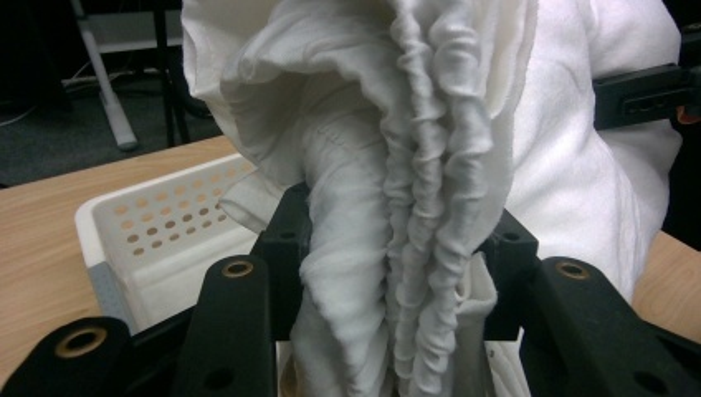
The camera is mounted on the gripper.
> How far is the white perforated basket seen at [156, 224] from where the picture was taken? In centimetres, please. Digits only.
29.7
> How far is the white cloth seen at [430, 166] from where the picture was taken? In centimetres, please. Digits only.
6.1
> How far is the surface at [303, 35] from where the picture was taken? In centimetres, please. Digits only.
7.5
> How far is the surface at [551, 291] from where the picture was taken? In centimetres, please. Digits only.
6.4
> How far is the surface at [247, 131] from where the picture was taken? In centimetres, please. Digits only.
9.9
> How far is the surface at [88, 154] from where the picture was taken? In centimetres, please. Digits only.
135.6
